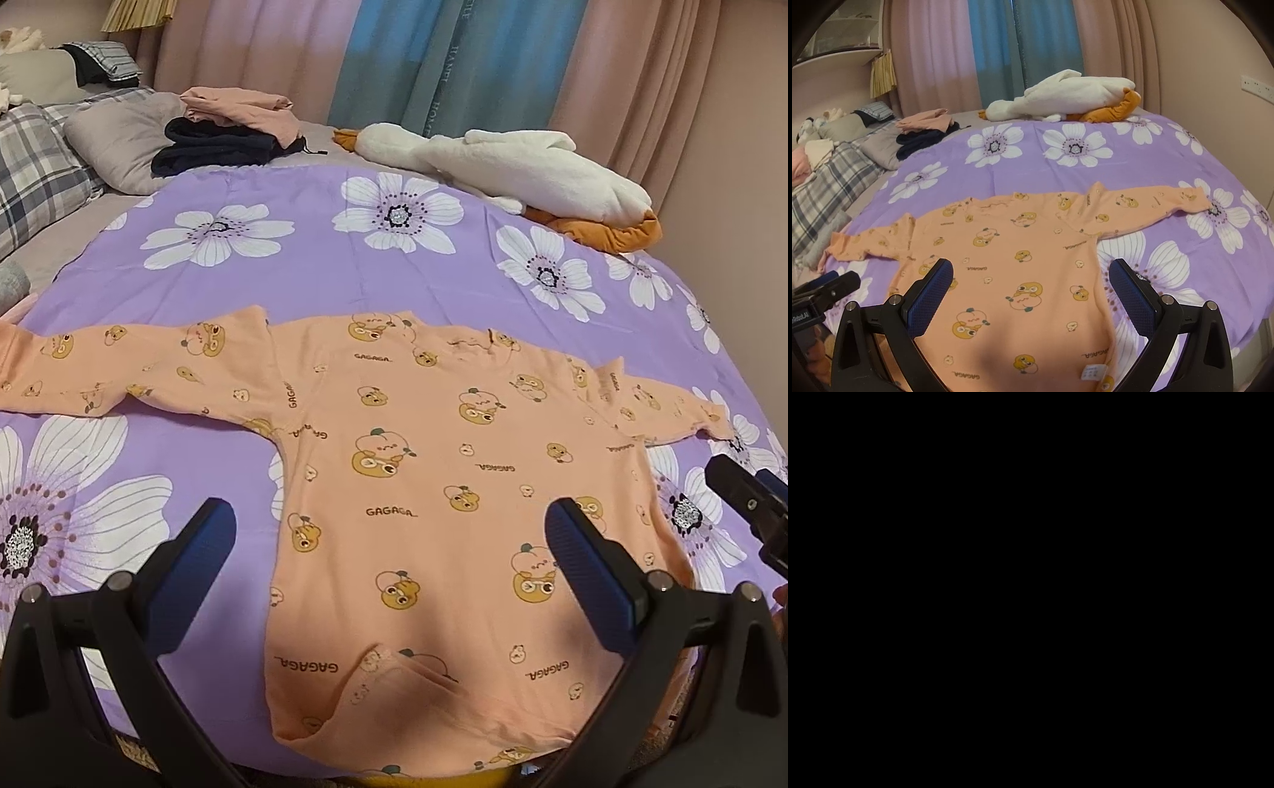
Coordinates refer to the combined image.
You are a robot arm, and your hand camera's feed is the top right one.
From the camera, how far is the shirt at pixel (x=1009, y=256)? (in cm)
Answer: About 28 cm from the camera.
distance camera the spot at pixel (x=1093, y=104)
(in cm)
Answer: I'd estimate 62 cm.
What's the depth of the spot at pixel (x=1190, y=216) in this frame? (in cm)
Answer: Roughly 29 cm.
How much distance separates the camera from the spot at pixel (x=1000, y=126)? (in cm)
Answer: Approximately 69 cm.
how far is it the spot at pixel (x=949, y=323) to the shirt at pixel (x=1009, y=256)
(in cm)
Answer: Straight line: 14 cm.
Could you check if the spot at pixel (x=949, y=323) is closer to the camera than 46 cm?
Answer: yep
